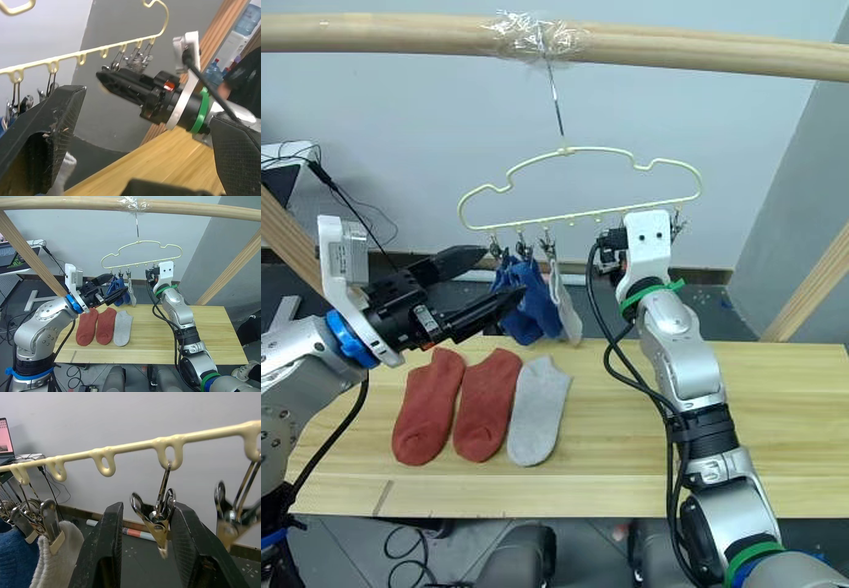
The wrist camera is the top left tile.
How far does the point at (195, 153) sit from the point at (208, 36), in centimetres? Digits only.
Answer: 39.1
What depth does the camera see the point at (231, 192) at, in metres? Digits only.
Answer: 0.080
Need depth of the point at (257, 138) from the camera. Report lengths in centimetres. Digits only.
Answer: 7.6
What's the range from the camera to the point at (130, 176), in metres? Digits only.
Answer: 0.415
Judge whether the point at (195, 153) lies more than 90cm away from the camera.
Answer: Nope.
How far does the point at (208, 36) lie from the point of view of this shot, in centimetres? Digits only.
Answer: 65.5
